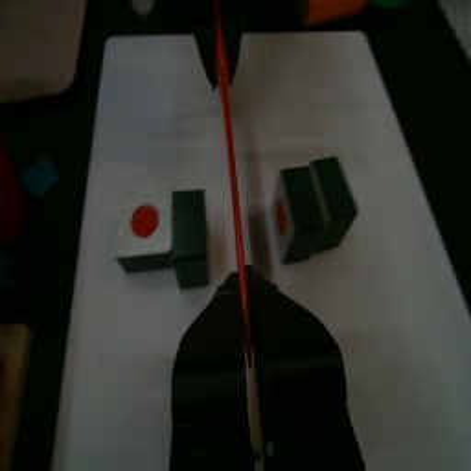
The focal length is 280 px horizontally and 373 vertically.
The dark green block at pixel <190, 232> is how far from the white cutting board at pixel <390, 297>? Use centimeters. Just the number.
13
